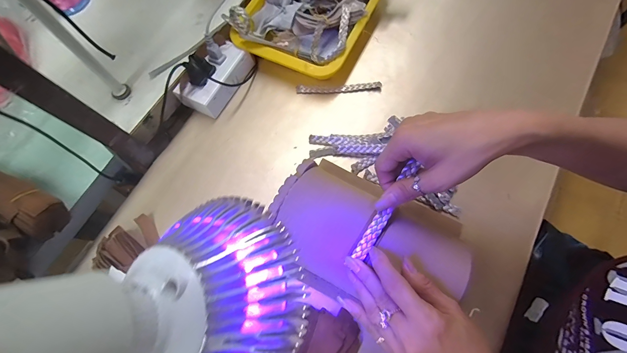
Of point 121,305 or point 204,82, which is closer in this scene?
point 121,305

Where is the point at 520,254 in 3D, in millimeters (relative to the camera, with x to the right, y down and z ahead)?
(265, 100, 377)

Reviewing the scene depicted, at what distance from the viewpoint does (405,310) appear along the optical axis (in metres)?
0.232

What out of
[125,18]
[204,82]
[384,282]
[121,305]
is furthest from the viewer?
[125,18]

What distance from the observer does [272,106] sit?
0.481 meters

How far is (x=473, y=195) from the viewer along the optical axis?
0.418m

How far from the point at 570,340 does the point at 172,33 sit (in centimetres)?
65.8

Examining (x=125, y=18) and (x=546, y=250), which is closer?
(x=546, y=250)

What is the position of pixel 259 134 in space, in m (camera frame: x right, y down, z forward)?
(-0.088, -0.068, 0.481)

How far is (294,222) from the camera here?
0.303 meters

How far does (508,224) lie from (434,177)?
221 millimetres

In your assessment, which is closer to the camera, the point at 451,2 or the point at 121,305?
the point at 121,305

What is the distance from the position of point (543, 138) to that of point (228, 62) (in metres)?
0.417

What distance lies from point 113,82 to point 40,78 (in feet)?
0.542

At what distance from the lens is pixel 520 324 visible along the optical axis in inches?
14.65

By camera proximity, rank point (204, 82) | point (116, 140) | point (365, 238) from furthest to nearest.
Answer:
point (204, 82)
point (116, 140)
point (365, 238)

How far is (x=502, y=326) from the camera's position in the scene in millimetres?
343

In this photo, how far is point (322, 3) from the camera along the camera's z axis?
514mm

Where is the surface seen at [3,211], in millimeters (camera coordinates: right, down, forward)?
(-380, 43, 360)

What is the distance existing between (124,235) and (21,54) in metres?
0.372

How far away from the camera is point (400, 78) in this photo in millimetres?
472

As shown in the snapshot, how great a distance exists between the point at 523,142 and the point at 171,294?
26.2 cm

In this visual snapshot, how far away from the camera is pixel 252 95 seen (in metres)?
0.484
